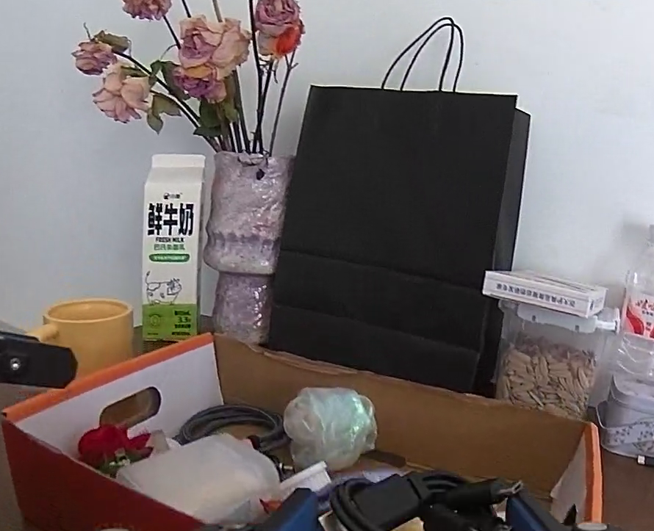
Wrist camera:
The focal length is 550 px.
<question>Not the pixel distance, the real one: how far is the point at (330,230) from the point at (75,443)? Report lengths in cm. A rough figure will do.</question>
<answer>37 cm</answer>
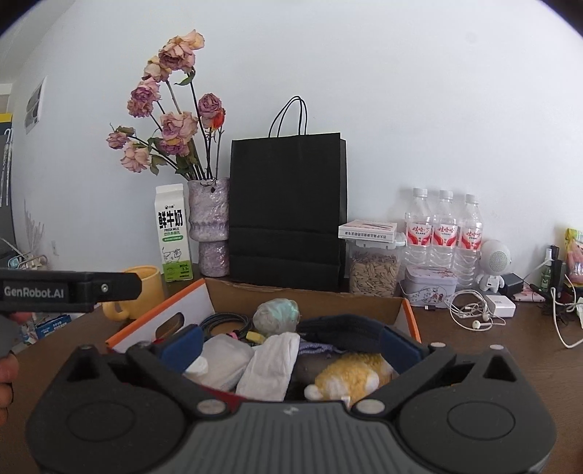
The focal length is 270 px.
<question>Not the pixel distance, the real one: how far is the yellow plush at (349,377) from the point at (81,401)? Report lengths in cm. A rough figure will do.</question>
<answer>20 cm</answer>
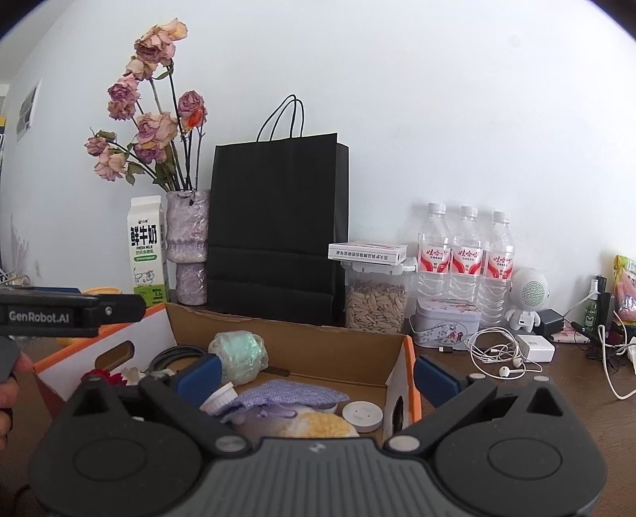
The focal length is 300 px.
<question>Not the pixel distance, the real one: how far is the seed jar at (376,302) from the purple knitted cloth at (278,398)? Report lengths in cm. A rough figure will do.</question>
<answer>29 cm</answer>
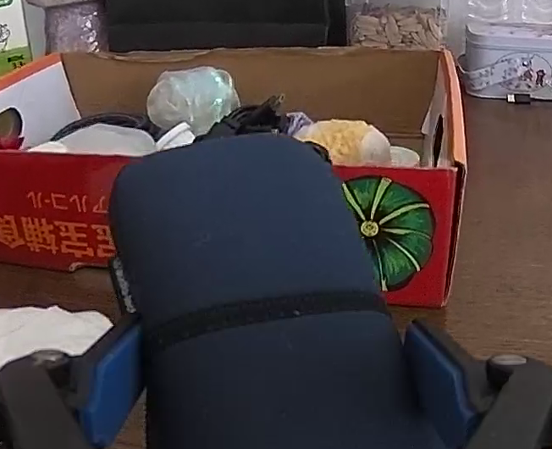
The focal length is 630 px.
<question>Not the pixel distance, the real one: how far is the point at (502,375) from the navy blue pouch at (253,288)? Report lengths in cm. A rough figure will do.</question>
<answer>5 cm</answer>
